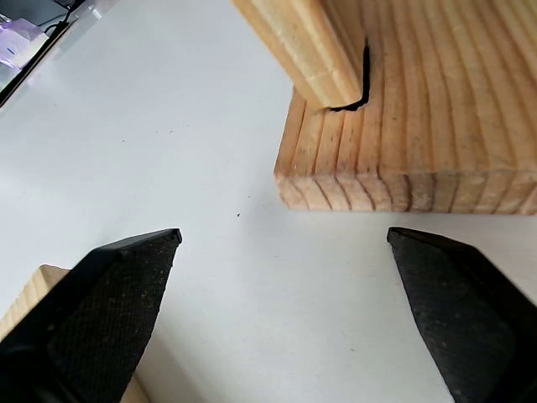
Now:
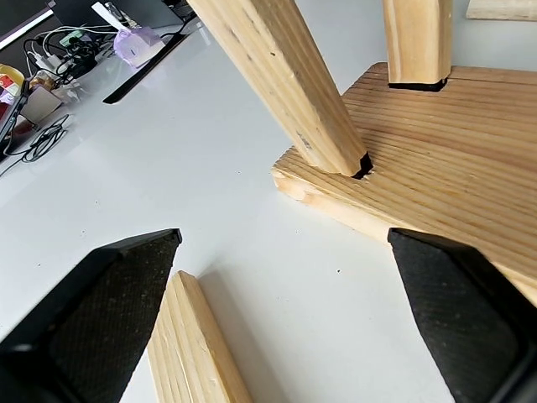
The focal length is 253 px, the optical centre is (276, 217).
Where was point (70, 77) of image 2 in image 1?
out of view
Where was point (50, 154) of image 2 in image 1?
out of view
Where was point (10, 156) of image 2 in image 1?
out of view
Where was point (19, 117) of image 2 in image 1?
out of view
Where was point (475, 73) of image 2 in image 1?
out of view
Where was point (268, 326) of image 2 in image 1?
hidden
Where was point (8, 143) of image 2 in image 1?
out of view
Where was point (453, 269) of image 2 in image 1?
on the gripper
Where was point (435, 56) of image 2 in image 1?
out of view
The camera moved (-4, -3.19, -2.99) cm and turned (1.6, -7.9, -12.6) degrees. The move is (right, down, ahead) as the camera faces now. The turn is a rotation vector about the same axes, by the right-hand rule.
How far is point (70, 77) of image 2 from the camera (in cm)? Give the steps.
Match in image 1: out of view, so can't triangulate
Depth ≈ 88.2 cm
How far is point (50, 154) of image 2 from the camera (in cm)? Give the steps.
Match in image 1: out of view, so can't triangulate
Depth ≈ 50.0 cm
